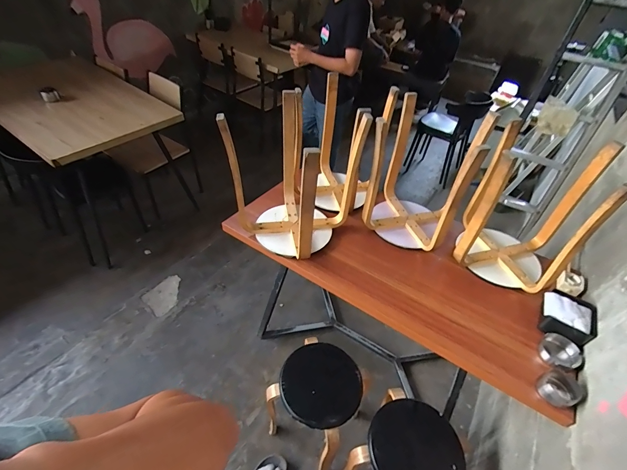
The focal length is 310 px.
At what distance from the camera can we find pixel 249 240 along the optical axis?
1.20 metres

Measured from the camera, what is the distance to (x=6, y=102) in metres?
1.76

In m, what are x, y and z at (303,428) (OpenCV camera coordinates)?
(-0.045, 0.847, 1.368)

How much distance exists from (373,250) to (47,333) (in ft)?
5.69

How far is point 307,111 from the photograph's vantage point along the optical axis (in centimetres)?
230.5

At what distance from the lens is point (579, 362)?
0.85 m

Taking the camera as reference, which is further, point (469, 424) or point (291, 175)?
point (469, 424)

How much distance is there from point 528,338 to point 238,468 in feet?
3.93

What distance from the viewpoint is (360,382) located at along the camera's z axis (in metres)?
1.08

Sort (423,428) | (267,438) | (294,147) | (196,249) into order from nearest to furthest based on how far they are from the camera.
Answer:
1. (423,428)
2. (294,147)
3. (267,438)
4. (196,249)

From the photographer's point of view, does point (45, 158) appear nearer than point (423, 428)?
No

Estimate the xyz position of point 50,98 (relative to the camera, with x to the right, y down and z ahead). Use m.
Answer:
(-1.432, -0.743, 1.706)

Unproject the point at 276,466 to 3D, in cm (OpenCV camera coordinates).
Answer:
(-14.5, 91.4, 123.5)

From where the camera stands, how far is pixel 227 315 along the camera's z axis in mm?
1744

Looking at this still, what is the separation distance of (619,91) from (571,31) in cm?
52.4

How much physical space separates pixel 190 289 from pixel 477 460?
5.270ft

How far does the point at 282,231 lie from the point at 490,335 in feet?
2.48

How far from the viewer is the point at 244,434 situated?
135.7 cm

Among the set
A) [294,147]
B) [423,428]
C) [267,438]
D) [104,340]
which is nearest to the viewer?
[423,428]

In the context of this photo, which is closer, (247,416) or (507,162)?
(507,162)

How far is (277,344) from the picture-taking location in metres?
1.64

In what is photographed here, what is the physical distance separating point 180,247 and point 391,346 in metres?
1.49

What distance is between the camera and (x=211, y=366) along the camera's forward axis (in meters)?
1.57
